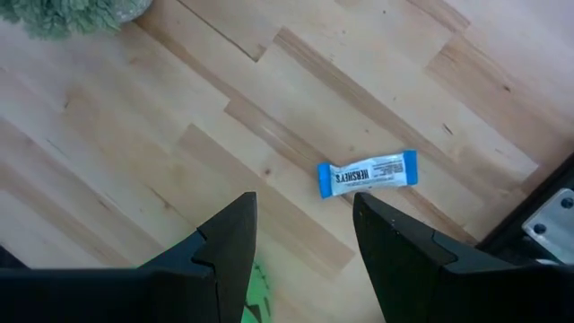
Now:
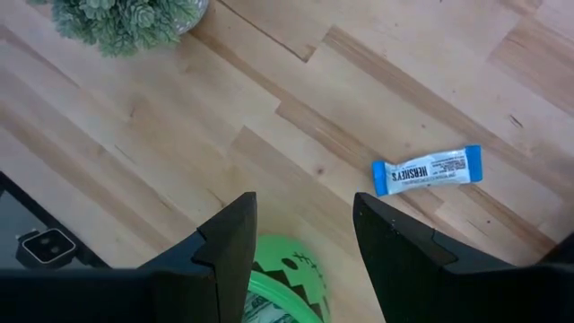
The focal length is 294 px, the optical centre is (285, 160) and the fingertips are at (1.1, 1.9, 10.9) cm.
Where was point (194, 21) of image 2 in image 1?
[138, 10]
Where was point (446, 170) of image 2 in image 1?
[385, 173]
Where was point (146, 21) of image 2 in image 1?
[79, 3]
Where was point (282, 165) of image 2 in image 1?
[229, 165]
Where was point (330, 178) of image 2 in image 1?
[277, 179]
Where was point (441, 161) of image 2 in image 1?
[382, 165]
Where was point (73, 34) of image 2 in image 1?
out of view
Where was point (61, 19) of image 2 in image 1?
out of view
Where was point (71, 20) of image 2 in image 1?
out of view
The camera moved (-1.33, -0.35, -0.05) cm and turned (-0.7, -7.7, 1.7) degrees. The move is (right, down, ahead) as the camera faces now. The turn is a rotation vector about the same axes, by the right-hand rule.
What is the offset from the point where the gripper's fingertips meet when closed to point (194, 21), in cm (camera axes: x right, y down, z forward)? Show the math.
Same point in image 1: (138, 10)
Lens distortion: small
Without the rotation = (138, 10) rotated by (0.7, 7.7, -1.7) degrees = (180, 18)
Disparity in x = 180 - 194 = -14 px
Pixels from centre = 180 - 285 = -105 px
Depth = (focal length * move right - pixels from centre * move ahead) / disparity = (294 * (-1.33) - (-105) * (-0.05)) / (-14) = (-391.02 - 5.25) / (-14) = -396.27 / (-14) = 28.3 cm
Right of the camera ≈ -8.9 cm
Down from the camera ≈ -13.5 cm
From the fingertips = (right, down, depth) - fingertips = (-8.9, -13.5, 28.3) - (1.1, 1.9, 10.9) = (-10.0, -15.4, 17.4) cm
Between the fingers? no
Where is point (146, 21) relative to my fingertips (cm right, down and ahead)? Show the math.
Same point in image 1: (79, 3)
Lens distortion: small, but the point shifts too little to triangulate reliably
Depth by eye ≈ 21.6 cm
Right of the camera = (x - centre x) * depth / focal length = (146 - 285) * 21.6 / 294 = -10.2 cm
Down from the camera = (y - centre y) * depth / focal length = (21 - 160) * 21.6 / 294 = -10.2 cm
From the fingertips = (right, down, depth) - fingertips = (-10.2, -10.2, 21.6) - (1.1, 1.9, 10.9) = (-11.3, -12.1, 10.7) cm
Between the fingers? no
